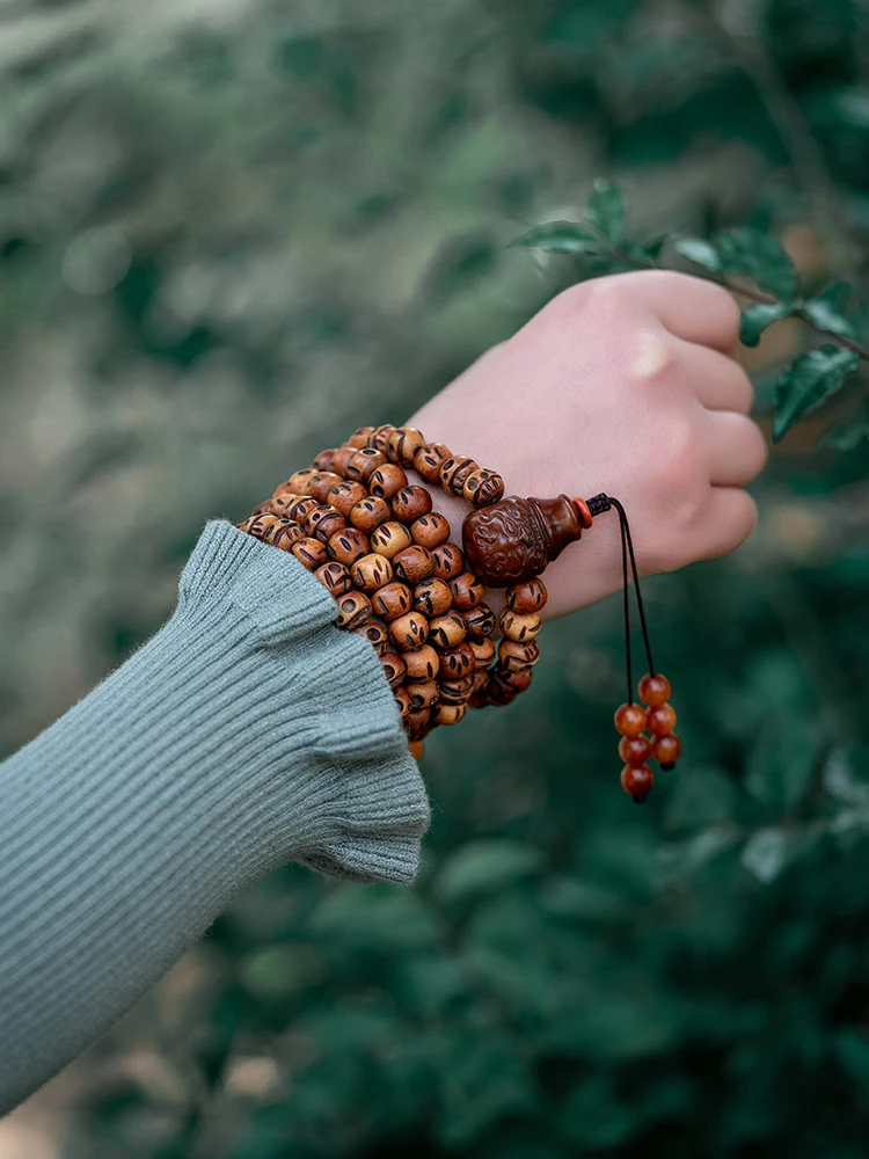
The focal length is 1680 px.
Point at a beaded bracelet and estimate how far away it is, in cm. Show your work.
Pixel: (448, 582)
Edge pixels: (299, 471), (678, 752)
Apparent size = sqrt((678 - 299)^2 + (752 - 471)^2) = 472 px
Real size: about 11.6 cm
Depth = focal length * real size / apparent size = 1680 * 11.6 / 472 = 41.3 cm
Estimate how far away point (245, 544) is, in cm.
40.6
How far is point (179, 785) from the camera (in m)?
0.376
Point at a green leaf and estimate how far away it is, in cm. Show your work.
Pixel: (560, 239)
Edge pixels: (511, 241), (600, 242)
Apparent size = sqrt((600 - 511)^2 + (242 - 241)^2) = 89 px
Real size: about 2.4 cm
Depth = focal length * real size / apparent size = 1680 * 2.4 / 89 = 45.3 cm
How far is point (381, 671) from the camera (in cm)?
39.7
